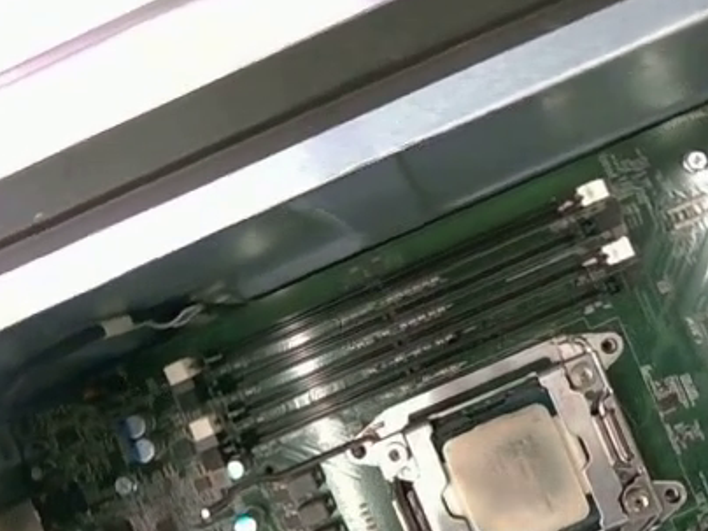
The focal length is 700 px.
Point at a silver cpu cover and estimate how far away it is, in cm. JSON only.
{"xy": [519, 446], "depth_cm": 23.2}
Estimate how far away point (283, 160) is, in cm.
9.3
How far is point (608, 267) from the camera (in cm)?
23.5
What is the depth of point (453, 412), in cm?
23.7
